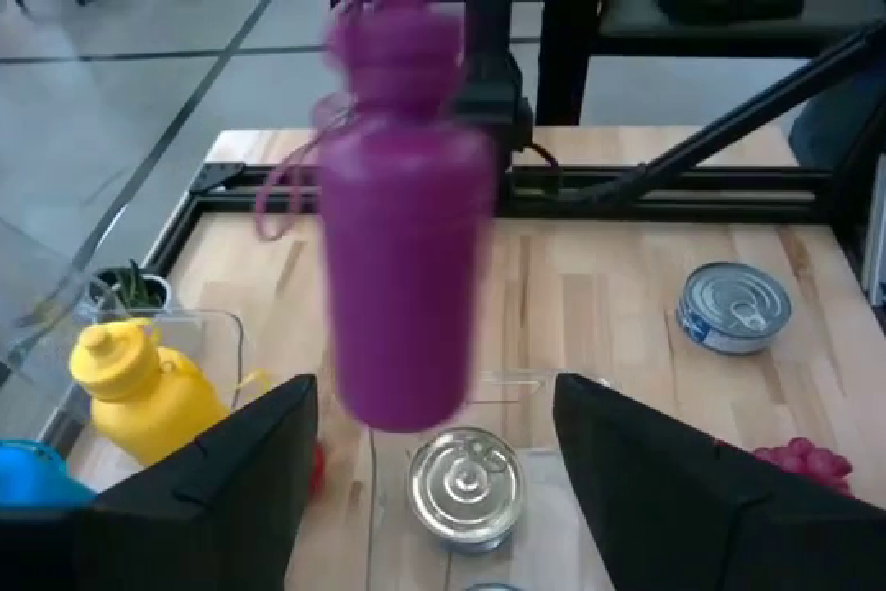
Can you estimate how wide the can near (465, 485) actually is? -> 8.3 cm
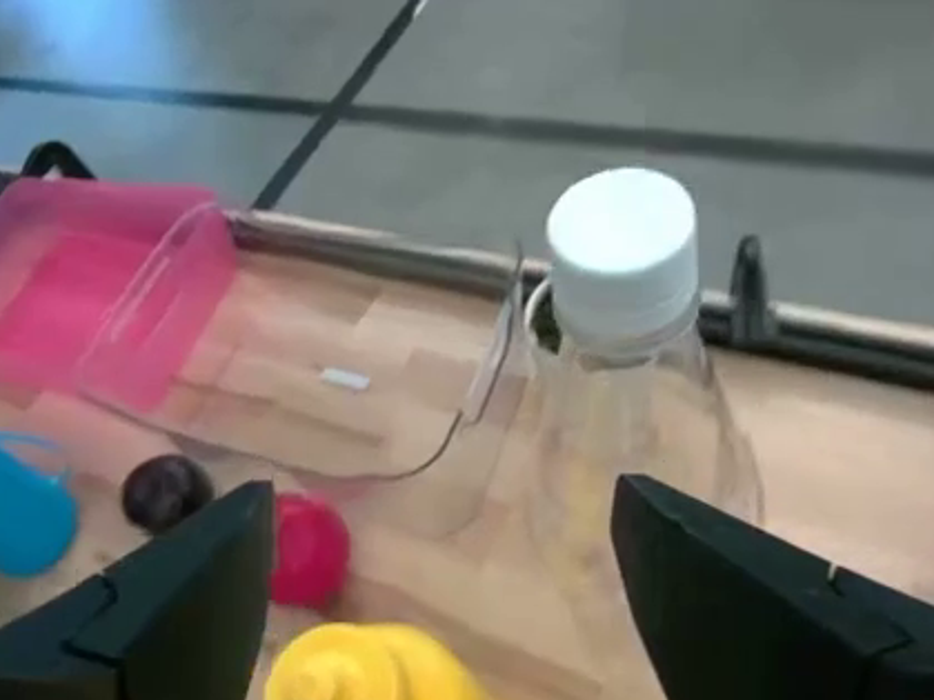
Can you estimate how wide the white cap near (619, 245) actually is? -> 2.7 cm
